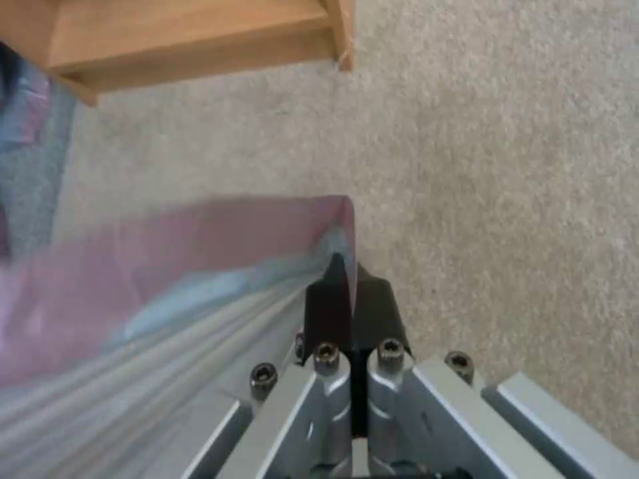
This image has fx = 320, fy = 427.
Range to the spot at x=369, y=46?
39.2 centimetres.
How far is the spot at x=474, y=19 located from the spot at x=562, y=29?
8.9 centimetres.
What distance is the spot at x=622, y=430 from the camera at?
28.2 centimetres.
Would you say the spot at x=474, y=19 lies more than 80 centimetres from where the camera is? Return a boolean.
False
What depth does the camera see the spot at x=160, y=25 at?
38.7 centimetres.
What's the distance to the spot at x=84, y=117 from the camera position?
48.1 centimetres.
distance from camera to the spot at x=562, y=29?
34.4 centimetres.
Estimate how far from the lens the spot at x=506, y=358 is.
31.2 centimetres.
